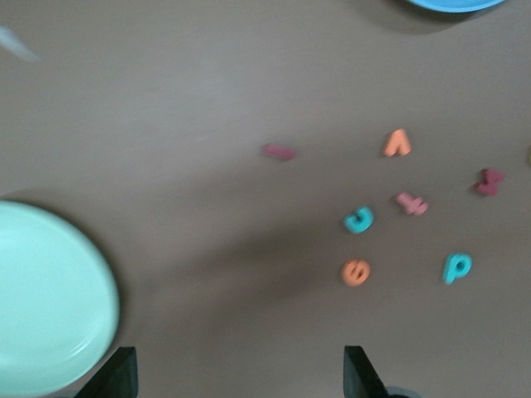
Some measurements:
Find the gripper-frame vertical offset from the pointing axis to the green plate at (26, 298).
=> 1.2 in down
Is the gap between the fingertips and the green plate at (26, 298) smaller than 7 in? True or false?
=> false
